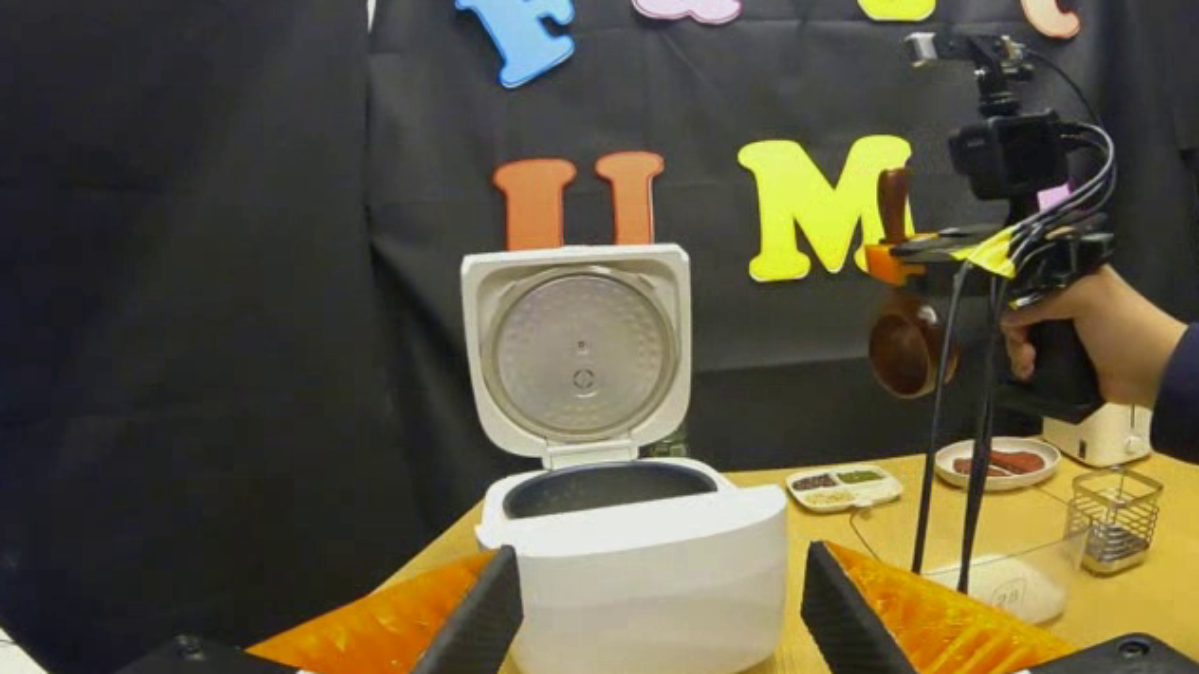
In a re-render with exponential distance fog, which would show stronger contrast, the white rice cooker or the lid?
The white rice cooker.

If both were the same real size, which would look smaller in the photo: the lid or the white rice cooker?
The lid.

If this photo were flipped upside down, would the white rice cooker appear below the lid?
No.

